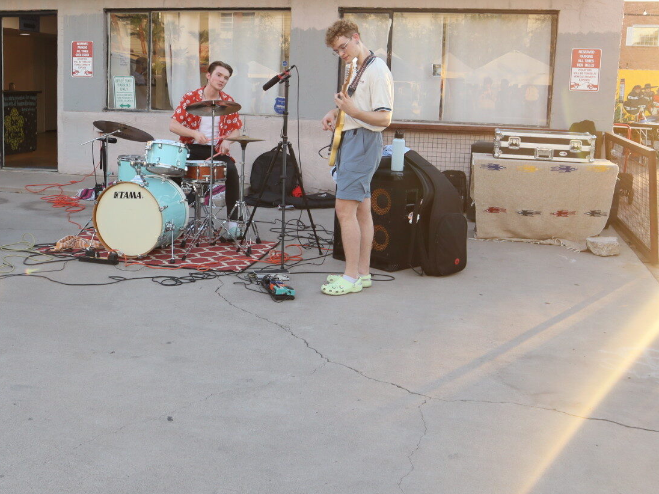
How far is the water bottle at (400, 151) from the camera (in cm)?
639.5
